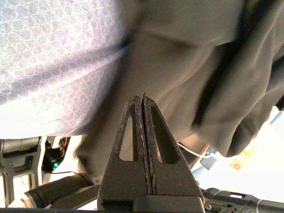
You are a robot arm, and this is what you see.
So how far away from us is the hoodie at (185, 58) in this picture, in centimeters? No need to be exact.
From where the picture was taken, the hoodie at (185, 58) is about 19 cm away.
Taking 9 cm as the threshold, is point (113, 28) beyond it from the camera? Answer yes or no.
Yes.
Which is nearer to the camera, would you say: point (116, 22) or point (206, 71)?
Looking at point (116, 22) and point (206, 71), the camera sits closer to point (116, 22).
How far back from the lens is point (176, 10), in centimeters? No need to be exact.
From where the picture was taken, point (176, 10) is about 18 cm away.
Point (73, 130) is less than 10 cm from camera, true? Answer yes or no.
No.
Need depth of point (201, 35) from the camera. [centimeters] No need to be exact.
Seen from the camera, point (201, 35) lies at a depth of 18 cm.
